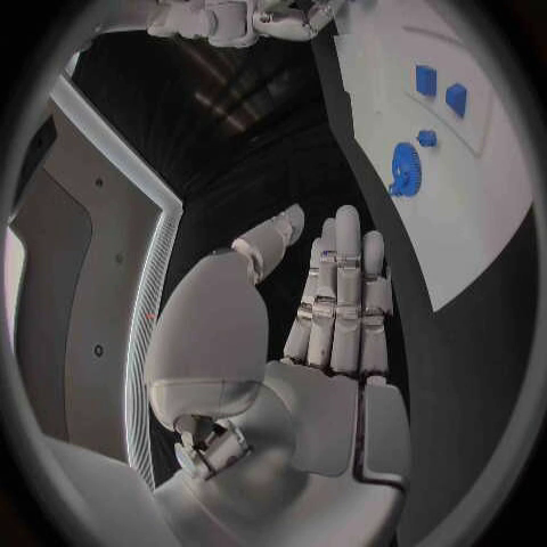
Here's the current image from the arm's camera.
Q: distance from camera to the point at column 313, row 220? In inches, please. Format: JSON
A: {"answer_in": 29.7}
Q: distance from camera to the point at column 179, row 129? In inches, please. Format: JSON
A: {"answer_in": 37.3}
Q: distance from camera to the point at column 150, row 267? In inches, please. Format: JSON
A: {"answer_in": 50.2}
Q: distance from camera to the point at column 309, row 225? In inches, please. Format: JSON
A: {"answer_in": 29.8}
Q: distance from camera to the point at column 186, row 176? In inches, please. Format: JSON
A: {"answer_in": 54.0}
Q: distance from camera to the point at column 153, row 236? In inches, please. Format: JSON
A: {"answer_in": 52.5}
